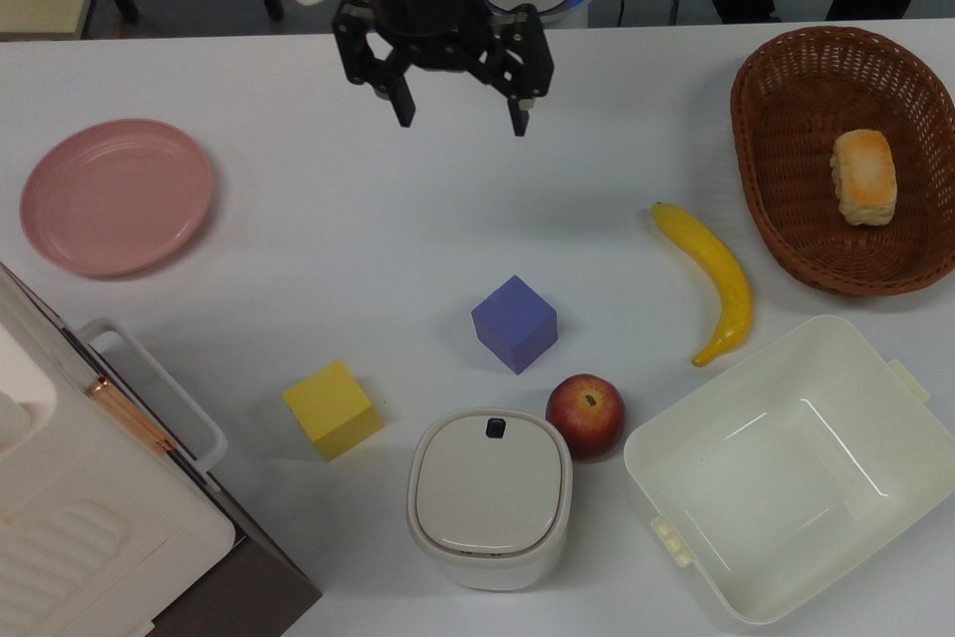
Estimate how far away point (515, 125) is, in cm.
66.5
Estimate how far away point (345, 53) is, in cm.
62.9
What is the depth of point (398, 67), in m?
0.62
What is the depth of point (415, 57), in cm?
61.0
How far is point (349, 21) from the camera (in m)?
0.60
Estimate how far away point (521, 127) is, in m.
0.67
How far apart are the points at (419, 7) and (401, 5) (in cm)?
1.1
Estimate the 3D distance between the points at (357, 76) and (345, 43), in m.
0.03
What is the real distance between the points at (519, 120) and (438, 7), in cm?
12.2
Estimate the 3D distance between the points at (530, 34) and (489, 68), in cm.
4.1
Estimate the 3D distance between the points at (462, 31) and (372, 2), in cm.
6.2
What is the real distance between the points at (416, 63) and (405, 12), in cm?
7.4
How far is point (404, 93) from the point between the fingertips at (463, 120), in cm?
4.8
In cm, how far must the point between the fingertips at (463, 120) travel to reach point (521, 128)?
5.0
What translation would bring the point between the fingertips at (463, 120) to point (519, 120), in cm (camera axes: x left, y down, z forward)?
-4.6, 0.7, -2.6
